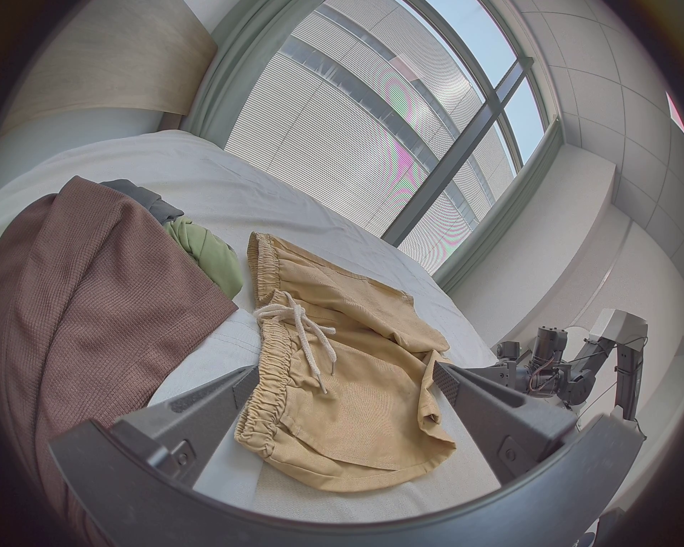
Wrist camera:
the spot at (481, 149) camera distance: 118 cm.
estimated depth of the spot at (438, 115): 103 cm.
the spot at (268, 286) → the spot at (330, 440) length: 19 cm.
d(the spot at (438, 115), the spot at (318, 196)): 112 cm.
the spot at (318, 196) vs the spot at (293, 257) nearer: The spot at (293, 257).
